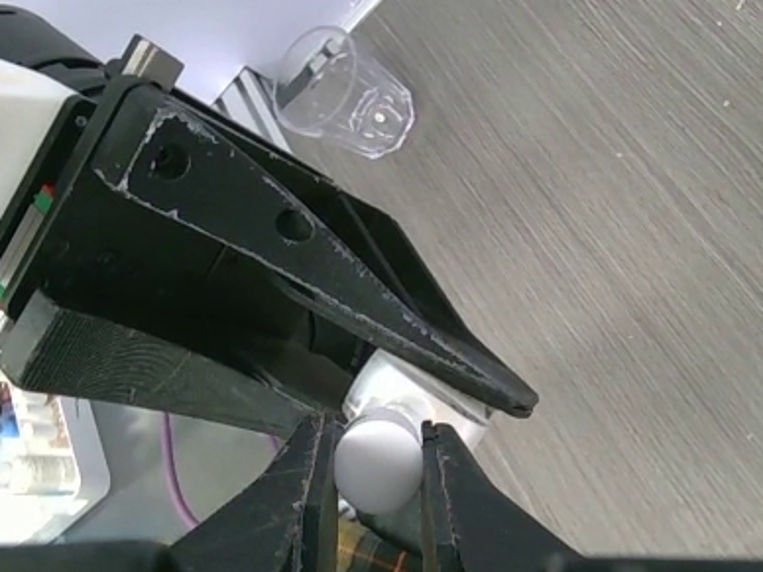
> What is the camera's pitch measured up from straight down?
39°
